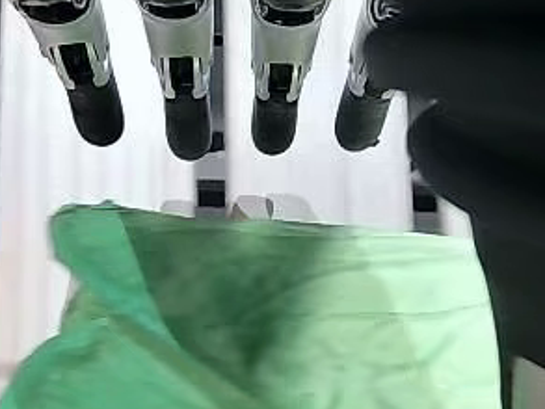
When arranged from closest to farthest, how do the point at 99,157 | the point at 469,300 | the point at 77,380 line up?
the point at 77,380
the point at 469,300
the point at 99,157

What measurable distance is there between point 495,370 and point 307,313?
0.050 meters

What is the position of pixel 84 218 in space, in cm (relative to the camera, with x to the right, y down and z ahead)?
(-4.8, 0.4, 14.6)

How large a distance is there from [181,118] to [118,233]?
44 mm

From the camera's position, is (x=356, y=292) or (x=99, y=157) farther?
(x=99, y=157)

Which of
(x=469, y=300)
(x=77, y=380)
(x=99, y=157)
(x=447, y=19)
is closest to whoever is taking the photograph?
(x=447, y=19)

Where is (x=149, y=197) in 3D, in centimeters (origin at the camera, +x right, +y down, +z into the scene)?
(-4.6, -0.2, 21.6)

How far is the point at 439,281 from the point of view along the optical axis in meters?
0.155

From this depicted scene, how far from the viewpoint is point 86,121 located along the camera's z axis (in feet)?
0.522

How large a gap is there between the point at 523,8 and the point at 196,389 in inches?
3.90

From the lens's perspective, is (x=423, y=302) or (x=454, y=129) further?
(x=423, y=302)

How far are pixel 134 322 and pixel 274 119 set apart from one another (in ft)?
0.248

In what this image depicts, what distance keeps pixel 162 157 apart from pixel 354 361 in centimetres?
11.6

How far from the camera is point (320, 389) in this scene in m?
0.136

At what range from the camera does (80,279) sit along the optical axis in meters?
0.131

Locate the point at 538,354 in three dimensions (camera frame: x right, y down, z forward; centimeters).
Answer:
(3.0, 1.7, 6.6)

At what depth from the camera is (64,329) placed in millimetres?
127

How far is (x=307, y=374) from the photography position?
0.444 ft

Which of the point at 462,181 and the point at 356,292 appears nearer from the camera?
the point at 462,181

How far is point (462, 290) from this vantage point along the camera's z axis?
0.156m

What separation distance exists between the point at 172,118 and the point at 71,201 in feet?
0.201

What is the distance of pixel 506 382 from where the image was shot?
74 mm

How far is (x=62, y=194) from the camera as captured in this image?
21.1 centimetres
